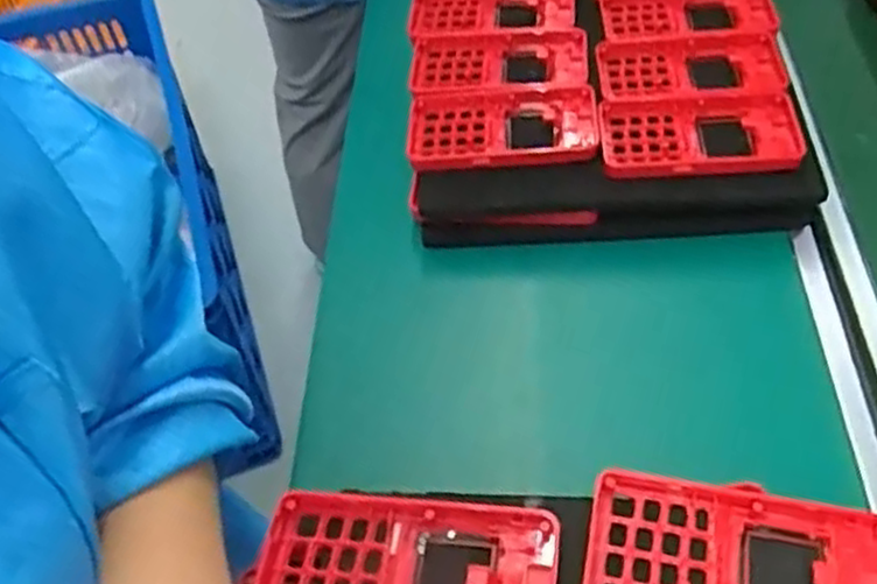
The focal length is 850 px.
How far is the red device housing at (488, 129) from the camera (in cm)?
56.3
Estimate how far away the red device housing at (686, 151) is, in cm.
54.4
